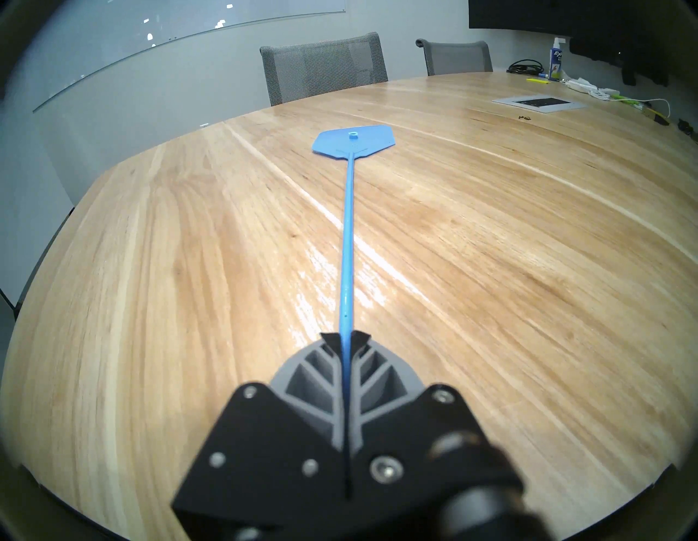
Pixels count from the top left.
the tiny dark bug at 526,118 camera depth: 370 mm
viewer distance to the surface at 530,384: 96 mm
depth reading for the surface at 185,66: 1700 mm
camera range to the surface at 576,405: 86 mm
